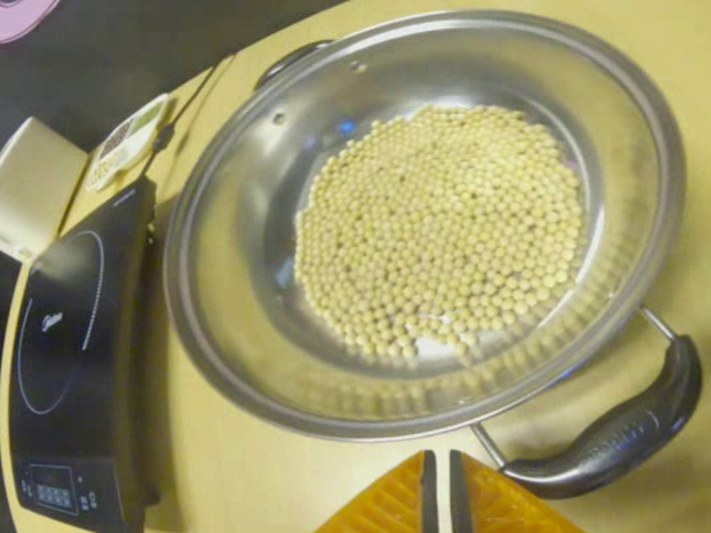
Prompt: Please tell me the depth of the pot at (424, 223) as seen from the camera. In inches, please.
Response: Roughly 10.2 in.

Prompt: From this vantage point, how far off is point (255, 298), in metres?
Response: Roughly 0.260 m.

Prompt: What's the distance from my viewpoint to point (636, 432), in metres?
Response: Roughly 0.126 m.

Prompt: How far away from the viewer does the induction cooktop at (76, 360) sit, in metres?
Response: Roughly 0.302 m.

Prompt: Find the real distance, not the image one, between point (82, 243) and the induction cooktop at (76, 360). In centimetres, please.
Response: Roughly 14.7 cm.

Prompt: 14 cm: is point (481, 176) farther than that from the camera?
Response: Yes.

